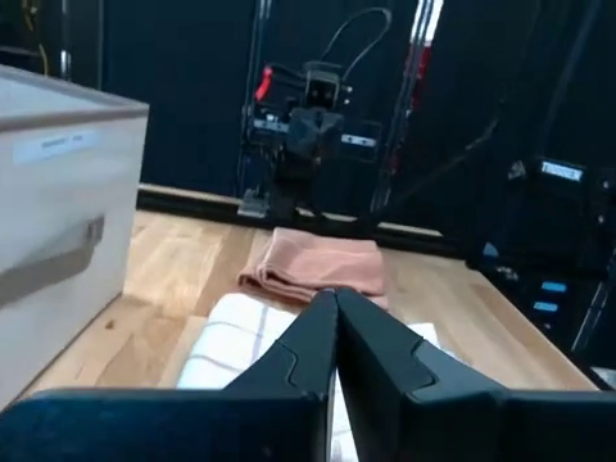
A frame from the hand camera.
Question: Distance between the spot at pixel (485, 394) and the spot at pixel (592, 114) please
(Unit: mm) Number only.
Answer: 1642

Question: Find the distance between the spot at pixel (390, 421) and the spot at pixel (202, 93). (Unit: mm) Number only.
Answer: 1448

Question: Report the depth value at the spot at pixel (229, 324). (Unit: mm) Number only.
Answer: 395

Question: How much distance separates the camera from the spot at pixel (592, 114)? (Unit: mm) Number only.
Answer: 1352

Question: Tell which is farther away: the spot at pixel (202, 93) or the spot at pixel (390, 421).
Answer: spot at pixel (202, 93)

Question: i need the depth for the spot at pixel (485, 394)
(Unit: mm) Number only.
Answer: 40

